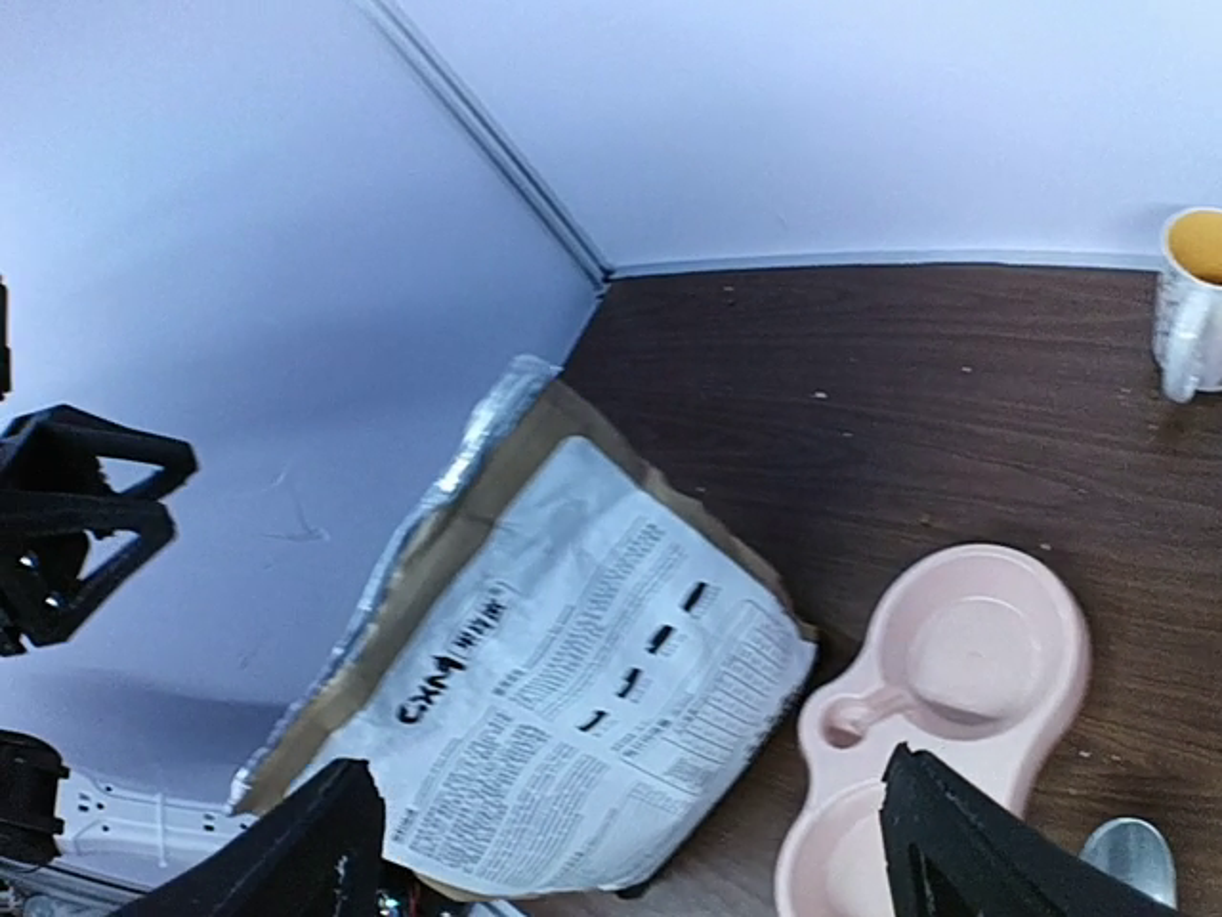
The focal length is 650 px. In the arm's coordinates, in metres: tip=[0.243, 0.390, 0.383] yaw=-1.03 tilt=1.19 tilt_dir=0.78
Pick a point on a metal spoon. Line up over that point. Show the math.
Metal spoon: pixel (1110, 851)
Going straight down, the gripper lands at: (929, 855)
Error right in the image ≈ 0.111 m
Error up in the image ≈ -0.031 m
Image right, in the arm's axes = (cos(yaw), sin(yaw)) = (cos(-1.03), sin(-1.03)) = (0.515, -0.857)
Image up, in the arm's axes = (-sin(yaw), cos(yaw)) = (0.857, 0.515)
Move = error right · image right + error up · image up = 0.111 · (0.515, -0.857) + (-0.031) · (0.857, 0.515) = (0.031, -0.111) m
Target = tip + move = (0.243, 0.390) + (0.031, -0.111) = (0.274, 0.279) m
Length of the move = √(0.031² + (-0.111)²) = 0.115 m
Lined up to begin with (within 0.02 m)? 0.115 ≥ 0.02, so no
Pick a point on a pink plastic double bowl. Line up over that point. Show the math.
Pink plastic double bowl: pixel (969, 673)
Going straight down, the gripper lands at: (929, 855)
Error right in the image ≈ 0.051 m
Error up in the image ≈ 0.114 m
Image right, in the arm's axes = (cos(yaw), sin(yaw)) = (cos(-1.03), sin(-1.03)) = (0.515, -0.857)
Image up, in the arm's axes = (-sin(yaw), cos(yaw)) = (0.857, 0.515)
Move = error right · image right + error up · image up = 0.051 · (0.515, -0.857) + 0.114 · (0.857, 0.515) = (0.124, 0.015) m
Target = tip + move = (0.243, 0.390) + (0.124, 0.015) = (0.367, 0.405) m
Length of the move = √(0.124² + 0.015²) = 0.125 m
Lined up to begin with (within 0.02 m)? 0.125 ≥ 0.02, so no
